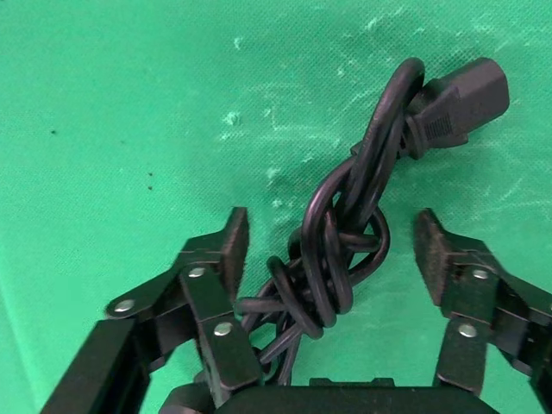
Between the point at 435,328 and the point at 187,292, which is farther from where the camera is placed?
the point at 435,328

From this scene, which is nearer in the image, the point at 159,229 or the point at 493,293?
the point at 493,293

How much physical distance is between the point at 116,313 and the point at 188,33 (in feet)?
0.32

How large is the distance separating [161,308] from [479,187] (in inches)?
4.58

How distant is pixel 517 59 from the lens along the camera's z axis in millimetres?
117

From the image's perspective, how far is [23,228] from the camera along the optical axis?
183 millimetres

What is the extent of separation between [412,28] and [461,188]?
0.194 ft

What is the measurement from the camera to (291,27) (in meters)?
0.13

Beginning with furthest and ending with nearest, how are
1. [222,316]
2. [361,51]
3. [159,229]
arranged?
[159,229] > [361,51] > [222,316]

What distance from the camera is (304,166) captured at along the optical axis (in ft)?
0.47

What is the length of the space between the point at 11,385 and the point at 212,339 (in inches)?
7.84

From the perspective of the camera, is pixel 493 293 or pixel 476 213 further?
pixel 476 213

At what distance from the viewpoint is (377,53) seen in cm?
12.6

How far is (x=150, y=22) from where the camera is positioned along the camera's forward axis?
14.0 centimetres

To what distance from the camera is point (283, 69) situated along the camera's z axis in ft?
0.44

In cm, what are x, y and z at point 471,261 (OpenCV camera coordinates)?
(6.3, 1.8, 11.6)

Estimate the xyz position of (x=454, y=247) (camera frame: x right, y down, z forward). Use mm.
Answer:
(61, 14, 122)

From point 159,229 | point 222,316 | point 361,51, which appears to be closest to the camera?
point 222,316

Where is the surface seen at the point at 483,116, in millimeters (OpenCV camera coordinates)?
(64, -28, 111)

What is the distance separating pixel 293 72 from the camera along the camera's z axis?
0.13 m

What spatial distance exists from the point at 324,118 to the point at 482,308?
0.08 m

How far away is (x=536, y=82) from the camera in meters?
0.12
